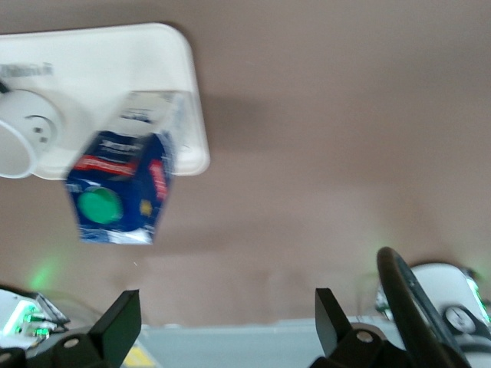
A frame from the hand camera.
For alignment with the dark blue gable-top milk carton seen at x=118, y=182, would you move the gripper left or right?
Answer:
left
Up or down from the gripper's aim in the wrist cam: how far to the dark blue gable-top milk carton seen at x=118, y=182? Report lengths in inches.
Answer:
up: 2.0
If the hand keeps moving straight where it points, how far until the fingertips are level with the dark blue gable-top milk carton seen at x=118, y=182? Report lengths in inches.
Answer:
3.8
